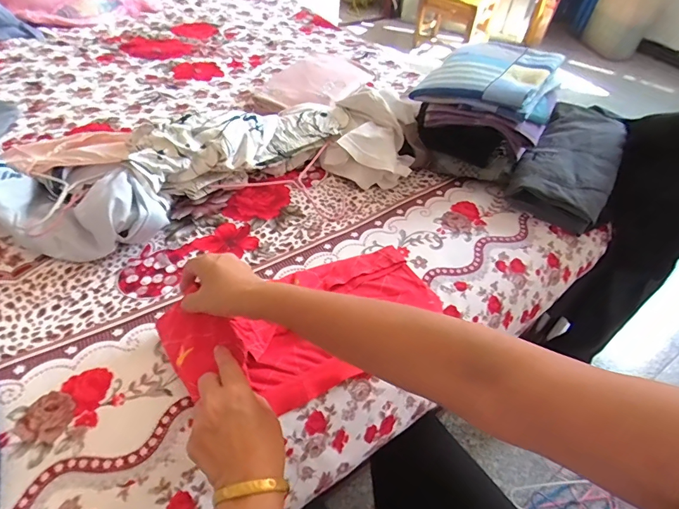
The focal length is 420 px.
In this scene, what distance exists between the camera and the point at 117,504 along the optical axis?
37.4 cm

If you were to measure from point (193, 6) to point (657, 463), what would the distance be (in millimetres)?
1464

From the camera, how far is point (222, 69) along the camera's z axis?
100.0 centimetres

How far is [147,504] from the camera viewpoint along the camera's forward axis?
0.38 m

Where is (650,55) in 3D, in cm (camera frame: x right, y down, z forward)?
(155.6, -99.6, 210.5)

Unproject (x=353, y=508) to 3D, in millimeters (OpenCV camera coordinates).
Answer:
(28, 493, 818)

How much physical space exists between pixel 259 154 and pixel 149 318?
31.4 cm

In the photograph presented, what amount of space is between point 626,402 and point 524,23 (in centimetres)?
243.1

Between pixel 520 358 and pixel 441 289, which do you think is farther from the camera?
pixel 441 289

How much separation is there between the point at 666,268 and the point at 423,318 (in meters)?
0.59

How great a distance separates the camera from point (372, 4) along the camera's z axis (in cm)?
246.7

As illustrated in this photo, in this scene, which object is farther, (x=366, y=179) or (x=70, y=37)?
(x=70, y=37)

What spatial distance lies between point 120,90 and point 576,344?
110.5cm

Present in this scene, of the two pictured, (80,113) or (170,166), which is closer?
(170,166)

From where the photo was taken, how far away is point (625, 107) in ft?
6.97

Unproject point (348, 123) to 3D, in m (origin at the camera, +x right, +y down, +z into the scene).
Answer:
(0.015, -0.235, 0.758)

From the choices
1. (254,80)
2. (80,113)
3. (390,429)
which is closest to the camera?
(390,429)

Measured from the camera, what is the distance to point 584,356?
887 millimetres

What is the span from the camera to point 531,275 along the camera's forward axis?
613 millimetres

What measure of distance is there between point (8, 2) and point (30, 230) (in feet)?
2.93

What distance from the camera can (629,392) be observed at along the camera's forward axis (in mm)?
244

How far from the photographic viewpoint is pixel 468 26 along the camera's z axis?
78.26 inches

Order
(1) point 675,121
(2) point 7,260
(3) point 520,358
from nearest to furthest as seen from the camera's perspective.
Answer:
(3) point 520,358 → (2) point 7,260 → (1) point 675,121
